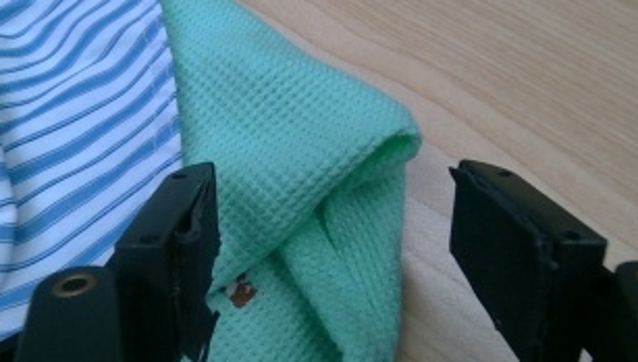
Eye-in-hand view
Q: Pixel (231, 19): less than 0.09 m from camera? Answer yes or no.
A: No.
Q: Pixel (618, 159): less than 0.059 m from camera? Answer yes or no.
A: No.
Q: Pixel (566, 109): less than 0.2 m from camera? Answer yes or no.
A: Yes.
